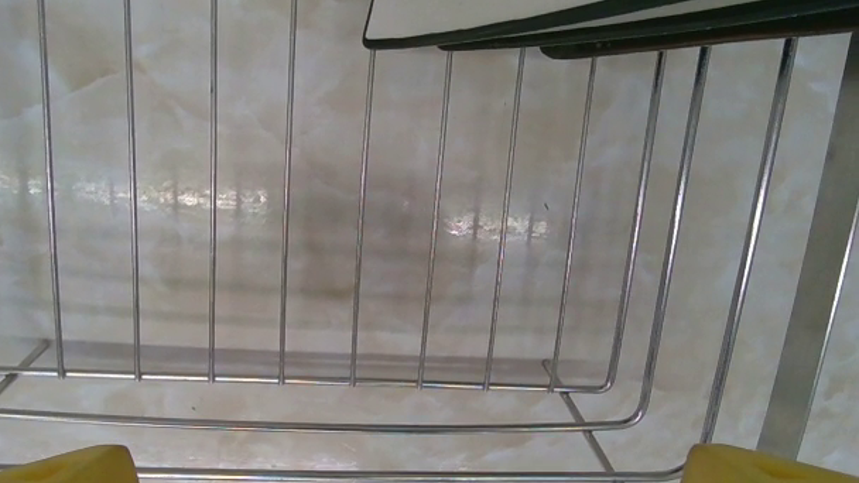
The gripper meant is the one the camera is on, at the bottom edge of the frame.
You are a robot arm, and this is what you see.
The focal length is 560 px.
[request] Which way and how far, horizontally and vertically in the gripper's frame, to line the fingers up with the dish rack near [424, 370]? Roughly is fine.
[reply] 0.01 meters right, 0.09 meters down.
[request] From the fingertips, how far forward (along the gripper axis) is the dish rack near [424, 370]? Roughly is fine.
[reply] 0.15 meters forward.
